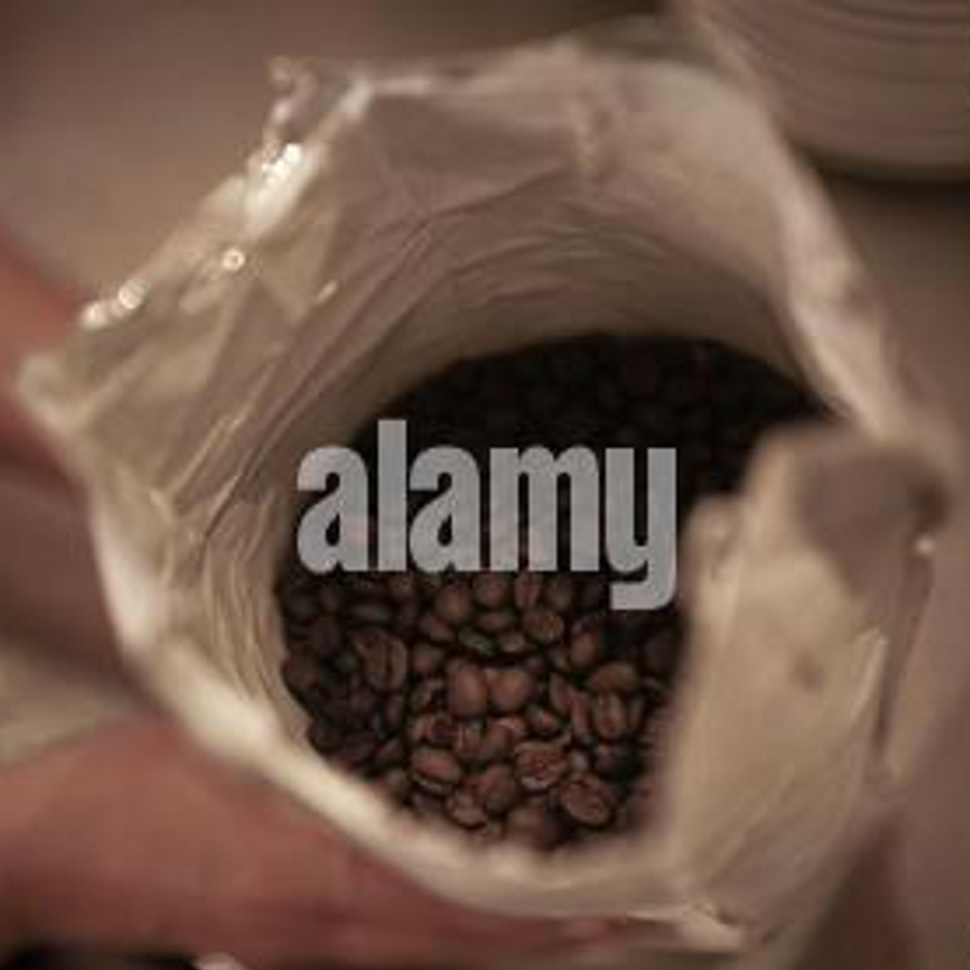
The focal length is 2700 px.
Input: Before I pick it up, is the pile of coffee beans wider than 0.07 m?
Output: yes
Input: Range to the pile of coffee beans?
Output: About 0.653 m from the camera.
